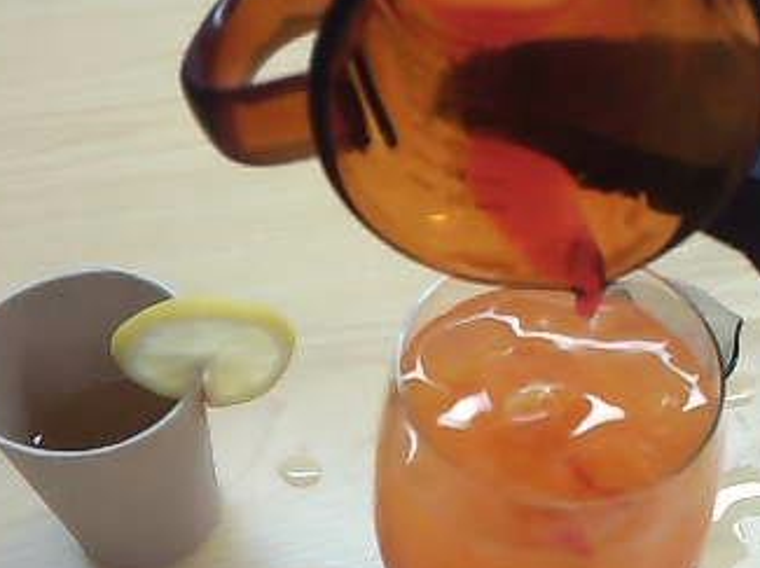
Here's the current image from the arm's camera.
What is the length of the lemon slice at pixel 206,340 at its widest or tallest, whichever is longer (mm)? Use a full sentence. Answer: The length of the lemon slice at pixel 206,340 is about 54 mm.
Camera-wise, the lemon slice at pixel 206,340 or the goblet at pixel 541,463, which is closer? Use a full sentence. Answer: Of the lemon slice at pixel 206,340 and the goblet at pixel 541,463, the lower depth value goes to the goblet.
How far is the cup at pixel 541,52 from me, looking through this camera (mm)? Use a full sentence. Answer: Looking through the camera, the cup at pixel 541,52 is about 144 mm away.
